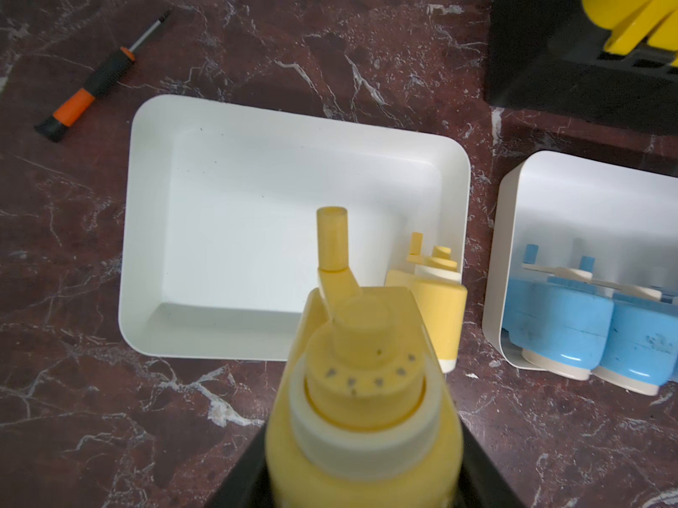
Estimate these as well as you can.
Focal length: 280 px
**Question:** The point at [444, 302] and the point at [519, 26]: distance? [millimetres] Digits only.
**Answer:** 222

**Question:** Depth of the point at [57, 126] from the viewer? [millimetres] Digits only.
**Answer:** 253

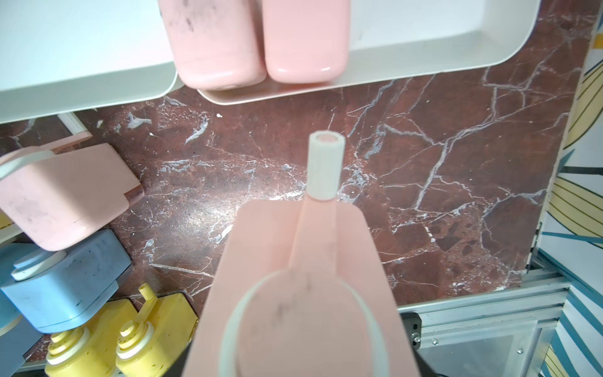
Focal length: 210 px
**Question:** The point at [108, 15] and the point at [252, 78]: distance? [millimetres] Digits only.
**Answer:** 159

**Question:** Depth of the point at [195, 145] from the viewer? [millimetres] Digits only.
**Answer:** 230

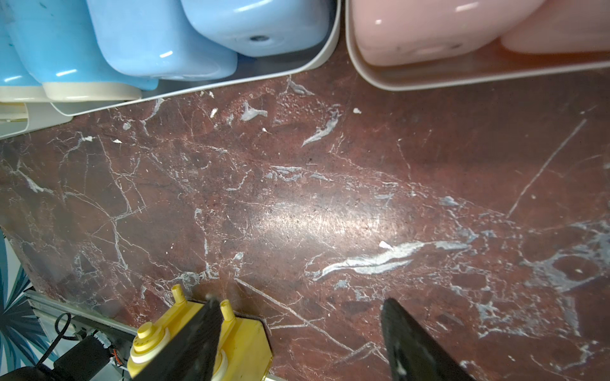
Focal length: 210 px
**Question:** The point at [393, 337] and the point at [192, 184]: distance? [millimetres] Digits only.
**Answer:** 214

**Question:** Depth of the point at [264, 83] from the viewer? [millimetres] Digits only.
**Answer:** 168

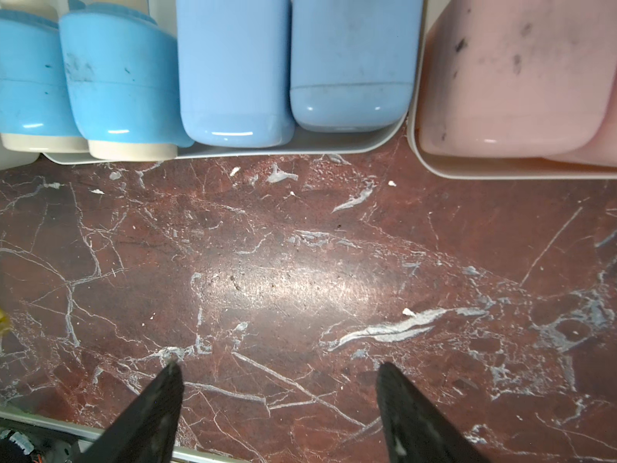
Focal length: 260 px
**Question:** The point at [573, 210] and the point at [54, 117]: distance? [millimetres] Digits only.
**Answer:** 334

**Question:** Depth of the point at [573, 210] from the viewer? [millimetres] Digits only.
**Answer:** 196

